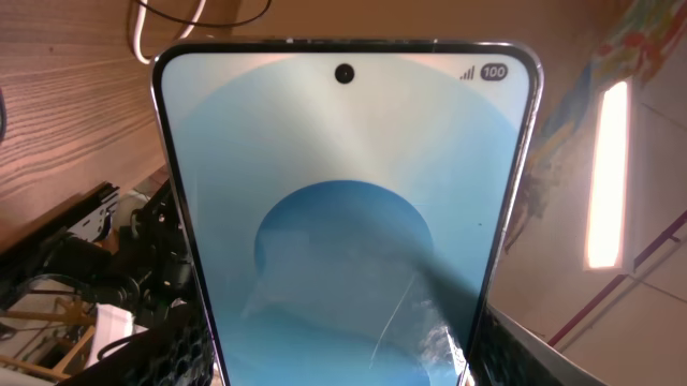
Say the depth of the surface at (276, 82). Answer in a sentence.

The distance from the camera to the surface at (276, 82) comes out to 6.3 cm.

Estimate depth: the surface at (630, 127). Answer in a sentence.

The range from the camera to the surface at (630, 127) is 183.2 cm.

Find the depth of the surface at (130, 137). Answer in a sentence.

The distance from the camera to the surface at (130, 137) is 58.8 cm.

How much distance lies between the surface at (220, 58) and the surface at (130, 137), point to point? Answer in a sentence.

The distance from the surface at (220, 58) to the surface at (130, 137) is 63.2 cm.

